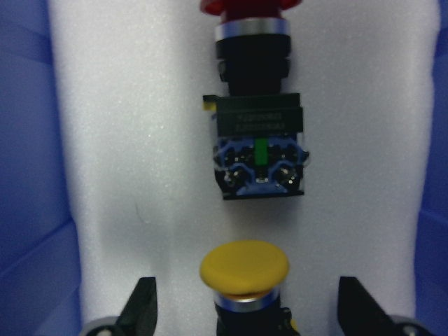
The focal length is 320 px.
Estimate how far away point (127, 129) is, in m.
0.151
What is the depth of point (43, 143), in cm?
13.6
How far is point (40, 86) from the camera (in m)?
0.134
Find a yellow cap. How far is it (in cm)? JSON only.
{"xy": [241, 267], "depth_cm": 13.7}
